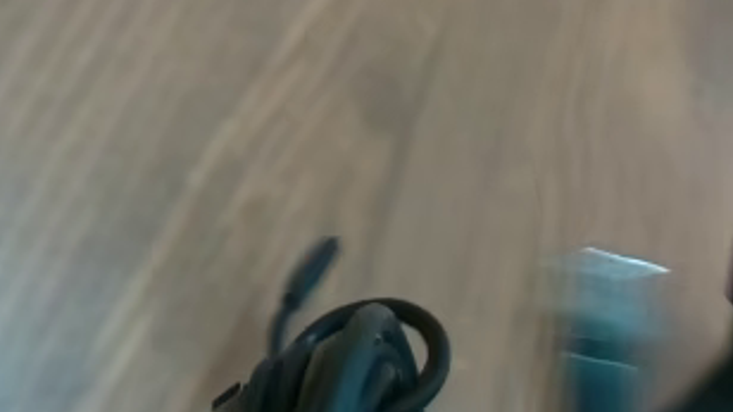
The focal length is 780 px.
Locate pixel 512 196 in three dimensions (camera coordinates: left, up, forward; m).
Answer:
(-0.072, 0.004, 0.394)

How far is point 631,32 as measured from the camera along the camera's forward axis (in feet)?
1.71

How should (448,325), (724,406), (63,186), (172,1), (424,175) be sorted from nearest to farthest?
1. (724,406)
2. (63,186)
3. (172,1)
4. (448,325)
5. (424,175)

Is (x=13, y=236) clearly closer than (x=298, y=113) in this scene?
Yes

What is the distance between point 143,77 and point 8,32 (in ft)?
0.16

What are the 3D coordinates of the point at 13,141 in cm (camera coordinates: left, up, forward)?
(11.9, 2.2, 25.3)

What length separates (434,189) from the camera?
1.190ft

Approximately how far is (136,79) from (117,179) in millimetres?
43

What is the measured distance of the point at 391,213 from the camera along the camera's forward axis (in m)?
0.34

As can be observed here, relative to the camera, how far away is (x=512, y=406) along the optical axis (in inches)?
13.55

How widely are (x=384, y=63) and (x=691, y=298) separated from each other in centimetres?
23.0

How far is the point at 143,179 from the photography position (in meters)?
0.28

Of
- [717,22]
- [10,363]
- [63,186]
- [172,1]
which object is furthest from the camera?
[717,22]

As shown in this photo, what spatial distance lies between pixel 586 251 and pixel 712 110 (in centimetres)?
19.9

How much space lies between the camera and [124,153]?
276 mm

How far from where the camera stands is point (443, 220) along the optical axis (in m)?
0.36

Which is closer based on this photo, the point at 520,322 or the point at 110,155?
the point at 110,155

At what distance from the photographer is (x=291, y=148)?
12.68 inches

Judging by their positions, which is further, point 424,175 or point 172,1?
point 424,175

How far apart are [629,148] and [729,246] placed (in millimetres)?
97

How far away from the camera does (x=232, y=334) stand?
275 mm

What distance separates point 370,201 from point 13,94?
149mm

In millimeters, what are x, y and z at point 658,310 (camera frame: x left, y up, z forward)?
(-158, -58, 433)
